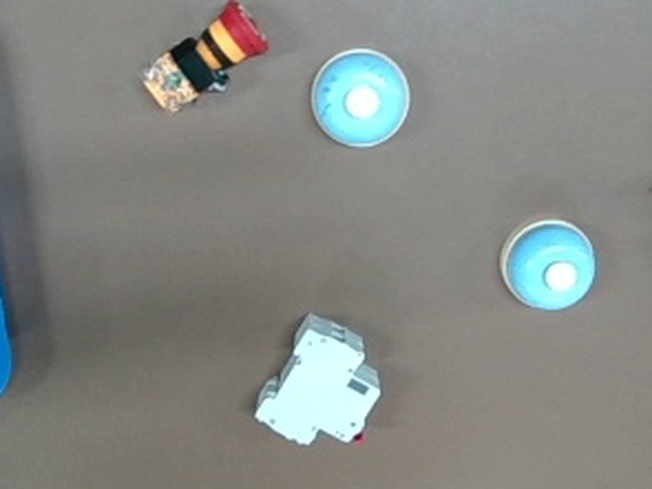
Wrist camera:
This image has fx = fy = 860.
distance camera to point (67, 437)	62.5 centimetres
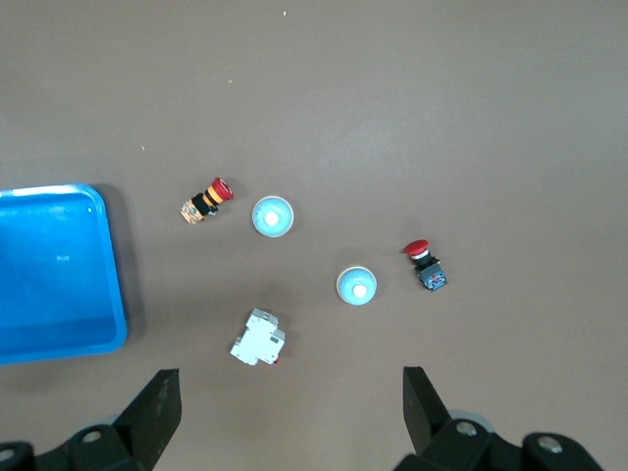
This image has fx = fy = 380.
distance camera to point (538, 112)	58.9 centimetres
